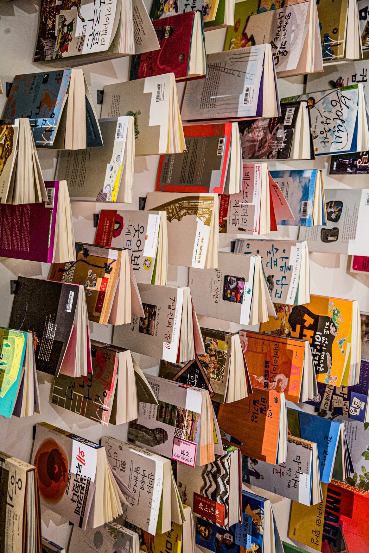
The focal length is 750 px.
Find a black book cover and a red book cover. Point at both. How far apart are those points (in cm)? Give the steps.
Black book cover: pixel (45, 318), depth ≈ 138.1 cm
Red book cover: pixel (169, 48), depth ≈ 148.4 cm
Difference in the image plane ≈ 57.7 cm
Depth difference = 148.4 − 138.1 = 10.3 cm
Total distance = √(difference in the image plane² + depth difference²) = √(57.7² + 10.3²) = 58.6 cm
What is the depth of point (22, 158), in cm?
126.3
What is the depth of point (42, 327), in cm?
138.5
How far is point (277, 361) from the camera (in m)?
1.82
